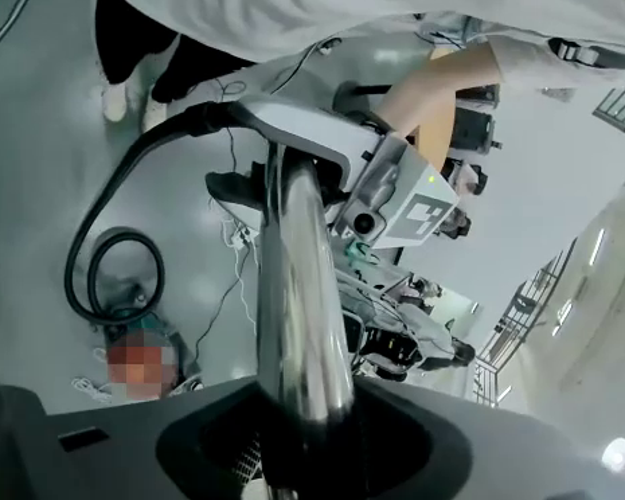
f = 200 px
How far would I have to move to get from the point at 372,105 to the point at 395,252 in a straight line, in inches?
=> 112.4 inches or so.
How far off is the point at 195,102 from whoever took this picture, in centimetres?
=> Its depth is about 80.9 centimetres.
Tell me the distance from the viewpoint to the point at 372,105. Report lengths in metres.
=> About 1.817 metres.
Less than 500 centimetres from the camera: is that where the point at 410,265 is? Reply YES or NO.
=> YES
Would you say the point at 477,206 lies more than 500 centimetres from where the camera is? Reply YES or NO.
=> NO
